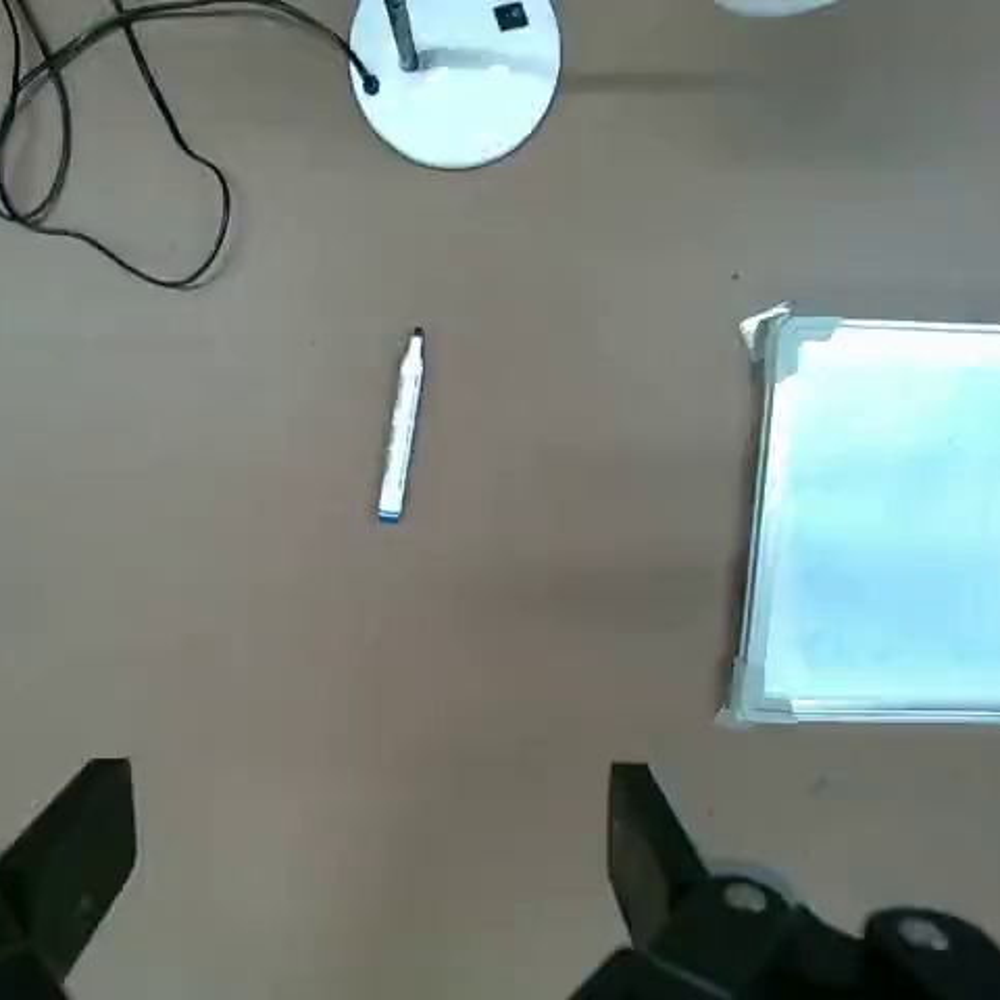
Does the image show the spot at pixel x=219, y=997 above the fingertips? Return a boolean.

false

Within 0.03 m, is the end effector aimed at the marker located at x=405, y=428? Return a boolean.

false

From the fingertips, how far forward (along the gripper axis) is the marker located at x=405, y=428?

around 16.5 in

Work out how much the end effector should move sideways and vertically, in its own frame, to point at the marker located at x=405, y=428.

0.3 in to the left, then 2.2 in up

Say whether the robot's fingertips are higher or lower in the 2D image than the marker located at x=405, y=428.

lower

